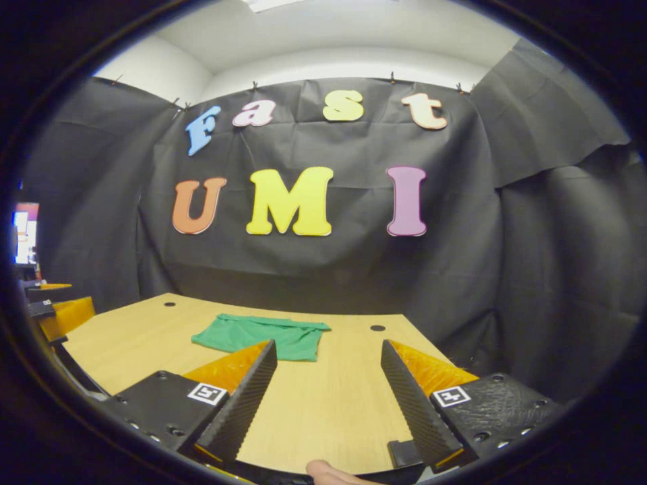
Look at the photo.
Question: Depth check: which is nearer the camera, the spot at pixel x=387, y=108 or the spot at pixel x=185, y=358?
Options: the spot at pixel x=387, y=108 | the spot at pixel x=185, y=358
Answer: the spot at pixel x=185, y=358

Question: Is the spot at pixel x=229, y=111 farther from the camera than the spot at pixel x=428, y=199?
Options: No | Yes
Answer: Yes

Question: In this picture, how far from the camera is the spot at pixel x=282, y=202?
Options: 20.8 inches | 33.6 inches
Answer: 33.6 inches

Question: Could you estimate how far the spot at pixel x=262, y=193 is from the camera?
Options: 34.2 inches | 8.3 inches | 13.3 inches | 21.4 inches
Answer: 34.2 inches

